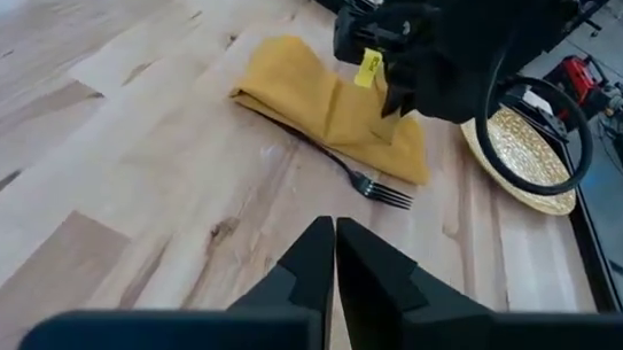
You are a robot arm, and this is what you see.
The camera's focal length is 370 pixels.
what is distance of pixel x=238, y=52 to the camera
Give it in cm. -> Approx. 42.9 centimeters
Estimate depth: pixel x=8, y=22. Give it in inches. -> Approx. 12.2 inches
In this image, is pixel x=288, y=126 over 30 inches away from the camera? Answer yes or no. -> No
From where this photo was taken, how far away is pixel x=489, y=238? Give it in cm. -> Approx. 44.3 centimeters
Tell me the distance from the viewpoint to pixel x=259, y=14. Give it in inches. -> Approx. 19.5 inches
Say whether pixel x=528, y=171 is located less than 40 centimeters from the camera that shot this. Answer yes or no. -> No
